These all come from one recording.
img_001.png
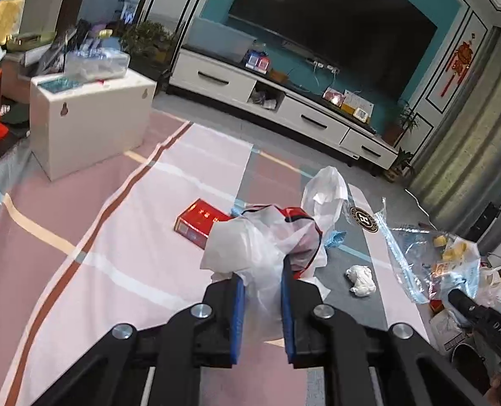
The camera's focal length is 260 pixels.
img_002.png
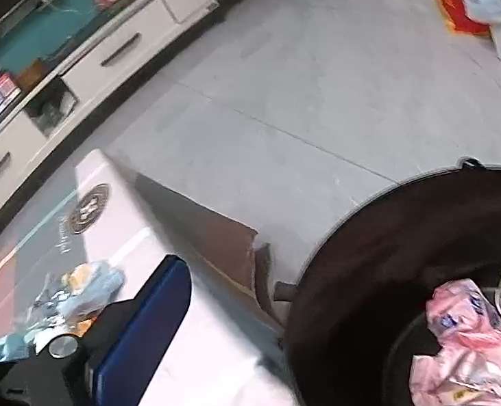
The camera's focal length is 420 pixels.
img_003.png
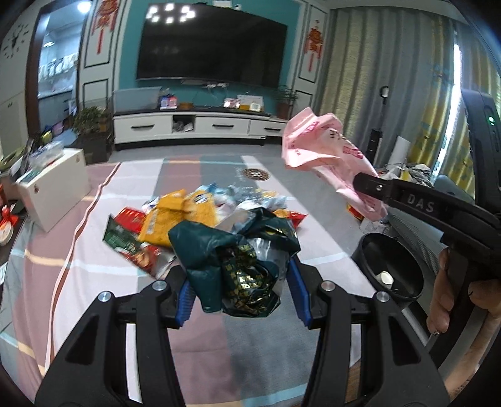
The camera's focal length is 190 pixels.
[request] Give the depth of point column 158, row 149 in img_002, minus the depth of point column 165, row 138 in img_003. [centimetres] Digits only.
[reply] -28.3
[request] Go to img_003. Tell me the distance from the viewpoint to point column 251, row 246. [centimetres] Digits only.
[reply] 9.2
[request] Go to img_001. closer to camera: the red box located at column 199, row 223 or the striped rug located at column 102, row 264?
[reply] striped rug
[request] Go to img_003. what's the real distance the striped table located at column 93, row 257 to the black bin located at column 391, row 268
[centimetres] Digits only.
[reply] 71.5
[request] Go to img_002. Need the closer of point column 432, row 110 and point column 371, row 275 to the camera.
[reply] point column 371, row 275
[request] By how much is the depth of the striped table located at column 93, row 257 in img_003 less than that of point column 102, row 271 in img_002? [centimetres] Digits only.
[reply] 14.6
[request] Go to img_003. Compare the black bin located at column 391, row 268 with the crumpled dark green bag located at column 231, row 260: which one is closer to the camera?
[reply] crumpled dark green bag
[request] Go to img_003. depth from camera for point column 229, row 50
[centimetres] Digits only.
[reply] 164.8
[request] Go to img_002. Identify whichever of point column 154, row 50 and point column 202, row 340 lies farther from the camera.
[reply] point column 154, row 50
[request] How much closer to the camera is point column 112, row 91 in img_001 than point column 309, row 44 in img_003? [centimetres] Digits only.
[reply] 157.1
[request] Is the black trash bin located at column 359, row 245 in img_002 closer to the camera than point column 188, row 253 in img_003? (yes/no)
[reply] no
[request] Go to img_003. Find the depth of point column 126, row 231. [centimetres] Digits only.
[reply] 27.4
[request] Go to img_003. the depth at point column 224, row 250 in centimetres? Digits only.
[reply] 8.6
